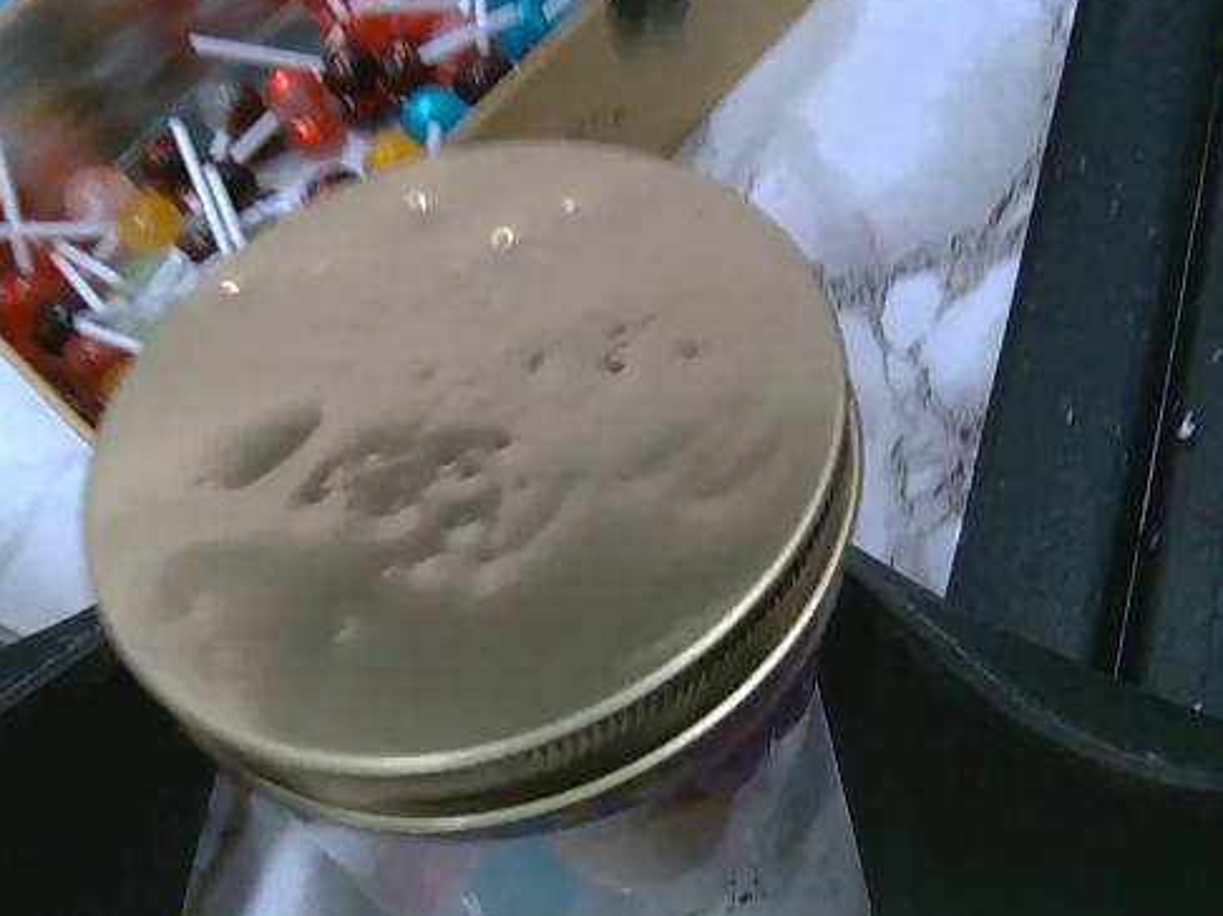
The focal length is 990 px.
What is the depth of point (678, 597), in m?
0.084
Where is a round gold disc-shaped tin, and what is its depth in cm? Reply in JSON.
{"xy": [474, 451], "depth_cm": 9.5}
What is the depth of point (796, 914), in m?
0.146
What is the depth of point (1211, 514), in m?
0.159
